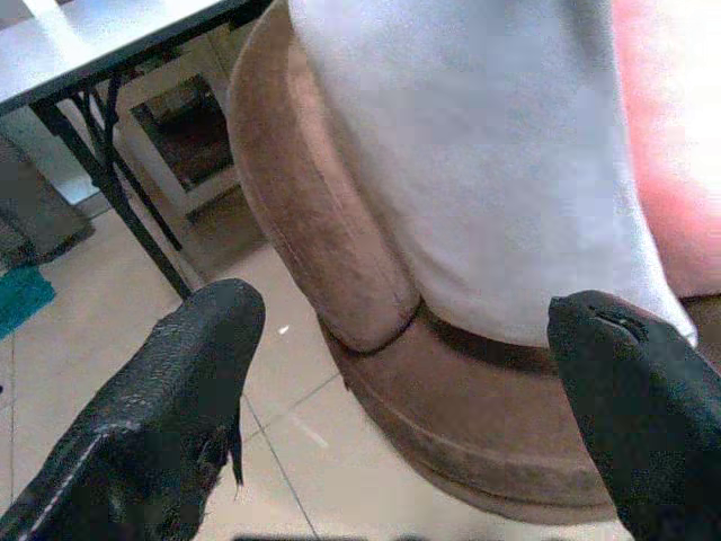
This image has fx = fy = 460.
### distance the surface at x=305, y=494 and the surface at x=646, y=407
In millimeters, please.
roughly 900 millimetres

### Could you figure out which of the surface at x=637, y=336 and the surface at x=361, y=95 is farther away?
the surface at x=361, y=95

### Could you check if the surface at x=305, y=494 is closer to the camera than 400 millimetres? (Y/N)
N

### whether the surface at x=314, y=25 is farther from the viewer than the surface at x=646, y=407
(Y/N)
Y

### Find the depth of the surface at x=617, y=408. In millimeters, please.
roughly 76 millimetres

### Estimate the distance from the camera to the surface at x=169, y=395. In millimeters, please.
roughly 63 millimetres

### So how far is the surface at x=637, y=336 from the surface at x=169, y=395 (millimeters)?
roughly 72 millimetres

